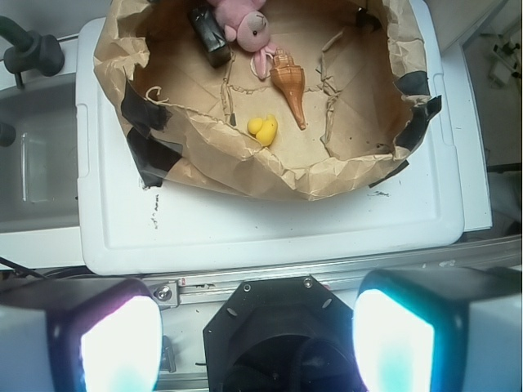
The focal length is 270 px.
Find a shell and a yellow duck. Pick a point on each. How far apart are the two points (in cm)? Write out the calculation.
Shell: at (288, 75), depth ≈ 26.8 cm
Yellow duck: at (262, 128), depth ≈ 27.3 cm
Gap in the image plane ≈ 5.9 cm
Depth gap = 27.3 − 26.8 = 0.5 cm
Straight-line distance = √(gap in the image plane² + depth gap²) = √(5.9² + 0.5²) = 5.9 cm
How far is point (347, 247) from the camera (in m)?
0.278
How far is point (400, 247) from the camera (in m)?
0.277
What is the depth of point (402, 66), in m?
0.189
